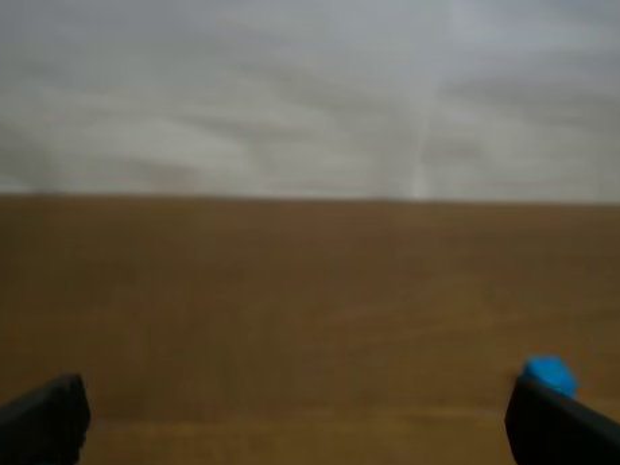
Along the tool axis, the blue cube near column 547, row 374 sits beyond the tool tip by 7.4 inches.
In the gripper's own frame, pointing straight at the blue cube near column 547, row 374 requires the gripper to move down.
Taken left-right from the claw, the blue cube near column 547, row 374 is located 7.1 inches right.
